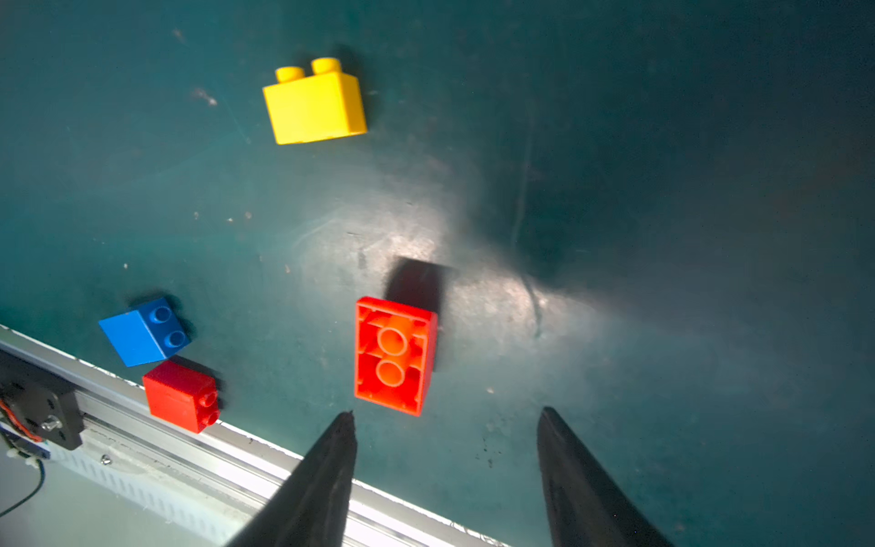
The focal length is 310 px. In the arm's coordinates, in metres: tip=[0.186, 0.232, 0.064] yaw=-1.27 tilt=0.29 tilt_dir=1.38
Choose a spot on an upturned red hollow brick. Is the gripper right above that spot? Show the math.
Upturned red hollow brick: at (395, 354)
Where the gripper would land: (464, 330)
Error right in the image: about -0.025 m
Error up in the image: about -0.001 m
Image right, in the arm's axes = (cos(yaw), sin(yaw)) = (cos(-1.27), sin(-1.27)) = (0.296, -0.955)
Image up, in the arm's axes = (-sin(yaw), cos(yaw)) = (0.955, 0.296)
Move = error right * image right + error up * image up = -0.025 * (0.296, -0.955) + (-0.001) * (0.955, 0.296) = (-0.008, 0.024) m
New position = tip + move = (0.186, 0.232) + (-0.008, 0.024) = (0.178, 0.256) m
Length of the move = sqrt((-0.008)^2 + 0.024^2) = 0.025 m
Lined up (within 0.02 m)? 0.025 >= 0.02, so no
